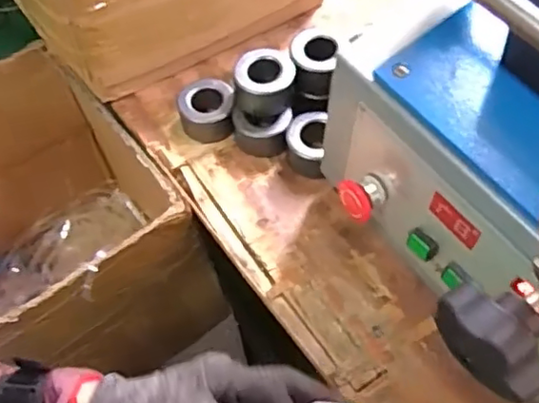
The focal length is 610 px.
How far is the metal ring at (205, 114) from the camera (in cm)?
65.6
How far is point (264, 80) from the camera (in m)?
0.60
